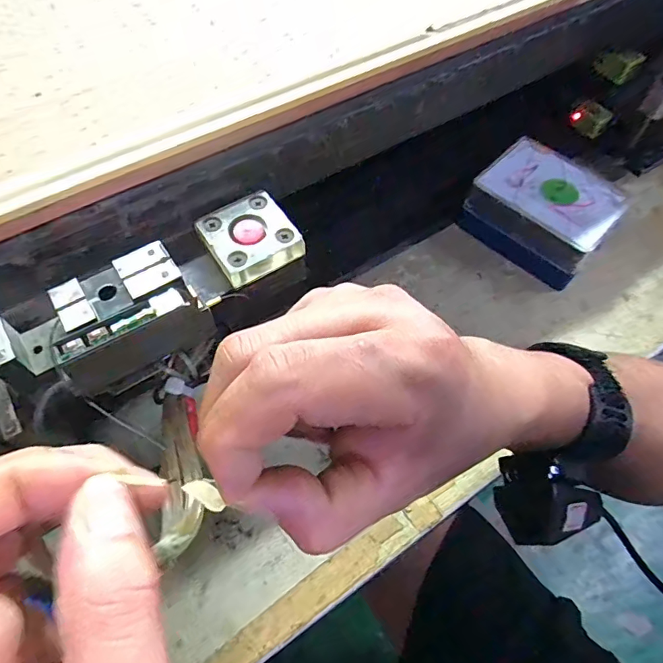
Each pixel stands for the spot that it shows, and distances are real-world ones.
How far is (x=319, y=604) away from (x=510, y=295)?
270mm

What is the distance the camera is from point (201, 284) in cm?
22.9

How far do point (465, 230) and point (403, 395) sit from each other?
319 millimetres

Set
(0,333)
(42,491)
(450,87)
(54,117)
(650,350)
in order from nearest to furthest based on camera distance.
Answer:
1. (42,491)
2. (0,333)
3. (54,117)
4. (450,87)
5. (650,350)

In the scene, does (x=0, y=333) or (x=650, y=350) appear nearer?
(x=0, y=333)

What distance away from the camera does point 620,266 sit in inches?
15.90

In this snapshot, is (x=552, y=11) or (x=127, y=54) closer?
(x=127, y=54)

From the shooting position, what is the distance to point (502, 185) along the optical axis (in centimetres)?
38.6

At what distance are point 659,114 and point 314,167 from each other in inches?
12.38

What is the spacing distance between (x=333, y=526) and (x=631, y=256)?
1.271 ft

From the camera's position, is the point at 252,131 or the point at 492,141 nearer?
the point at 252,131

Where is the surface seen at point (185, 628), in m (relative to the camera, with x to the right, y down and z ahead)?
(-0.083, 0.170, 0.274)

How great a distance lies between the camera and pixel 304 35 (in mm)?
267

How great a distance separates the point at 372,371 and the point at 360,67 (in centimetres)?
19.2

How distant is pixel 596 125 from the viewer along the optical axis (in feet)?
1.38

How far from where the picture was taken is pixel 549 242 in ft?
1.22

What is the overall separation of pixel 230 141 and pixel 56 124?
82 mm

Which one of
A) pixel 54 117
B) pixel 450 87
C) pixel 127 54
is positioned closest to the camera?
pixel 54 117

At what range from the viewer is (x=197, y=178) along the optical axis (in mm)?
233

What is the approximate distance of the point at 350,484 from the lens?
6.08 inches

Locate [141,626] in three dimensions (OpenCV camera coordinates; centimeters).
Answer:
(-4.4, 6.9, 11.1)

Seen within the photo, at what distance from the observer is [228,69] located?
25.2cm

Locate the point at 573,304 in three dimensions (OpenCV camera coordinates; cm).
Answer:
(19.7, -2.2, 38.8)
